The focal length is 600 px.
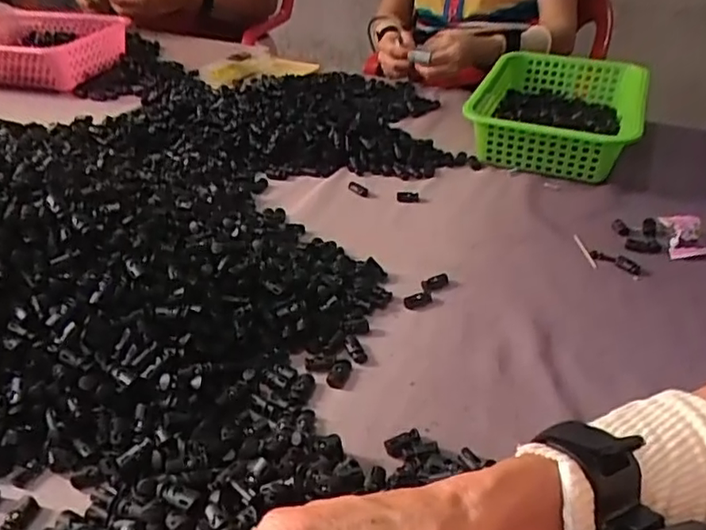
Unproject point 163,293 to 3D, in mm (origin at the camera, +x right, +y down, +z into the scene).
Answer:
(-160, 24, 505)

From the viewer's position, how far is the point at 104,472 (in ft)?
1.379

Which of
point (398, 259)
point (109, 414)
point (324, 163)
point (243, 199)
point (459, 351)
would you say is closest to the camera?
point (109, 414)

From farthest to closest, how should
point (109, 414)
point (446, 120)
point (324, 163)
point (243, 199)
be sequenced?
point (446, 120), point (324, 163), point (243, 199), point (109, 414)

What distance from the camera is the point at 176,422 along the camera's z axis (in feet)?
1.453

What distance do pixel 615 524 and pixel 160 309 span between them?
371 mm

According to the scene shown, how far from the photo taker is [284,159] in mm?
830

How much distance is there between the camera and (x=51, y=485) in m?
0.424

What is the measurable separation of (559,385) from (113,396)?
362 mm

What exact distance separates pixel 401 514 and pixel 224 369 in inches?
11.86

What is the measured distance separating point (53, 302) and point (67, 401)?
8.6 centimetres

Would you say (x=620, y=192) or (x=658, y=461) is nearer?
(x=658, y=461)

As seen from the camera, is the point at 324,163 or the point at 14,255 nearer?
the point at 14,255

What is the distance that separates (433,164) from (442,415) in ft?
1.416

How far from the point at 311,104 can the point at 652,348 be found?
58.2 cm

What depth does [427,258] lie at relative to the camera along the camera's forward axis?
65.3 centimetres

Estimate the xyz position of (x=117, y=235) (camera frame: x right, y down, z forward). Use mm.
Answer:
(-207, -26, 524)

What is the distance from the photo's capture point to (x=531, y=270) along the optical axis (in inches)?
25.08

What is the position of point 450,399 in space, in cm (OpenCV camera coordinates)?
(8.0, 11.0, 49.0)

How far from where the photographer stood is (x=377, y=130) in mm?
854

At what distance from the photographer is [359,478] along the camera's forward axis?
40.7 centimetres

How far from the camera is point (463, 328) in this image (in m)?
0.562
